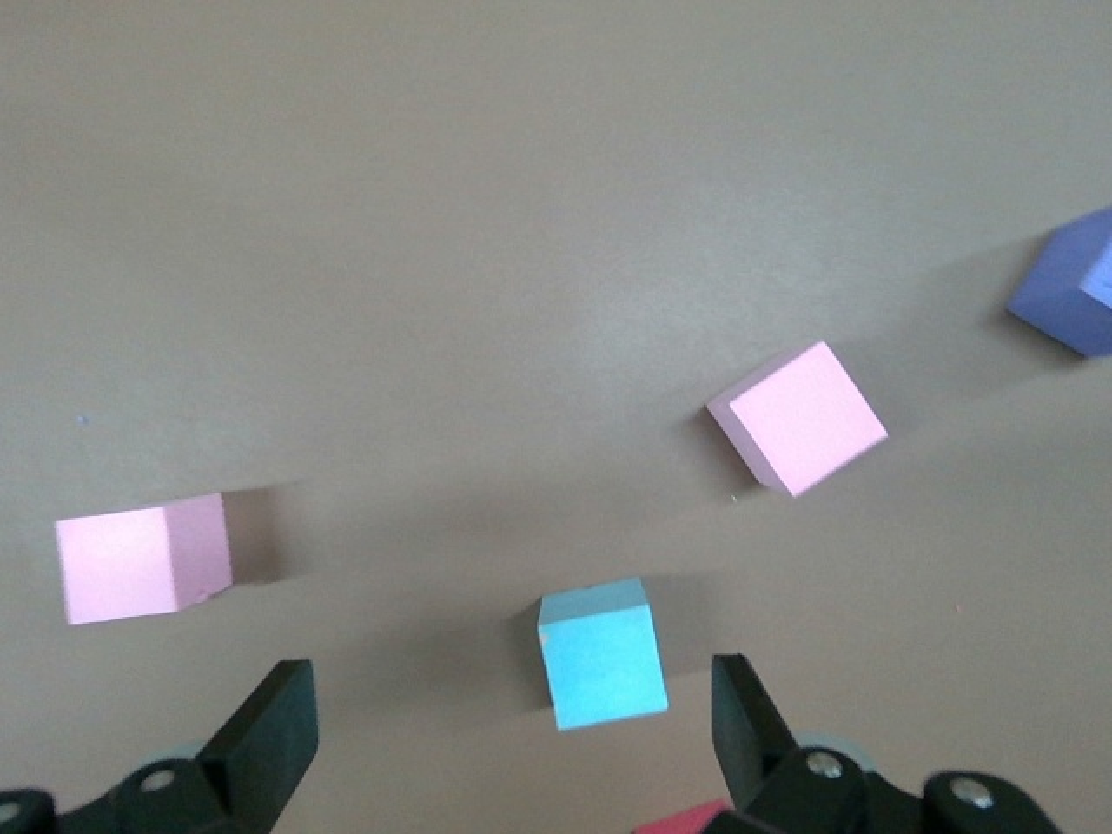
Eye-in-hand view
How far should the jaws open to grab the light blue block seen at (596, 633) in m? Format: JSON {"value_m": 0.060}
